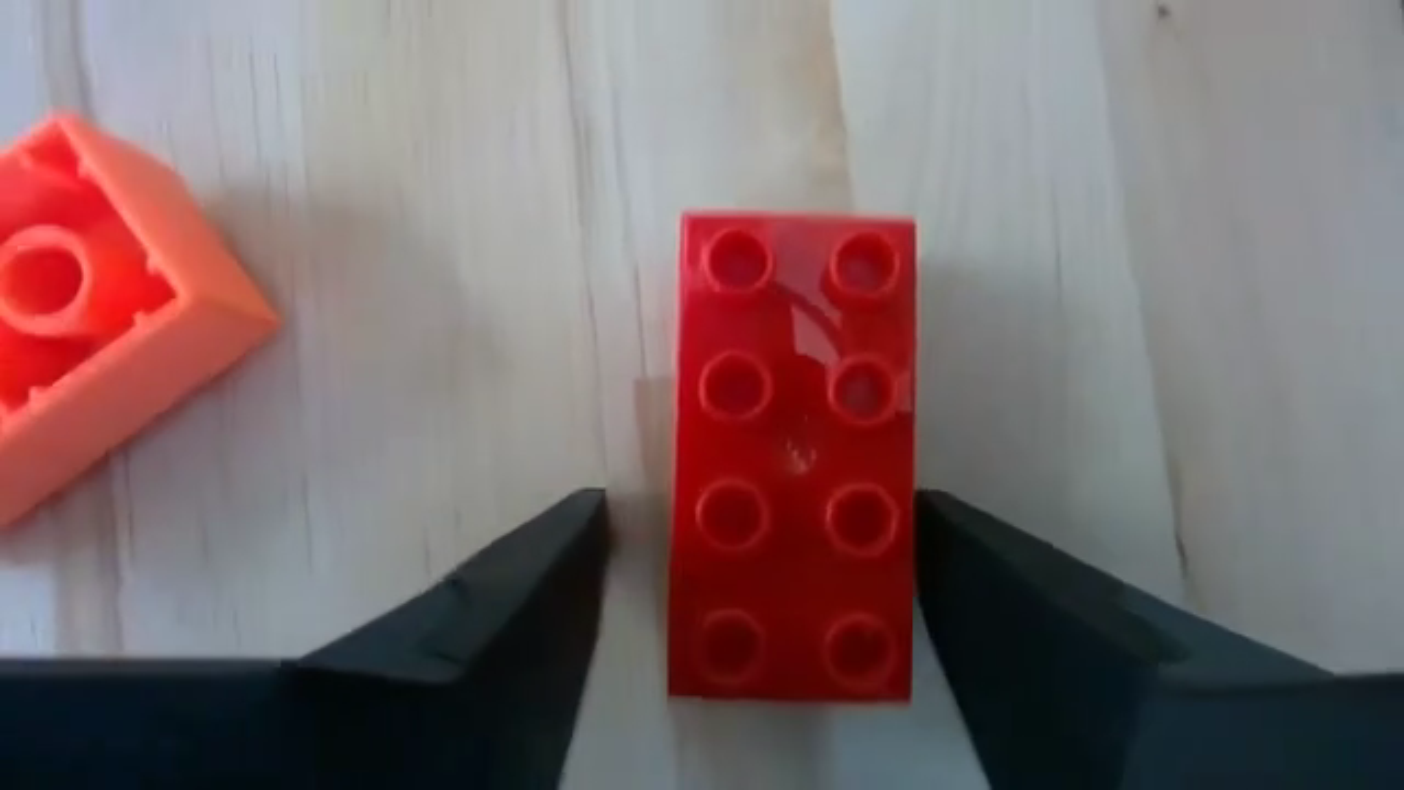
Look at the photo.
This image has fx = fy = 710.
Before the grasp: does the red block at (793, 591) fit within a 0.7 inches grip aperture?
Answer: No
How long is the red block at (793, 591) in reality in inches?
Answer: 2.3
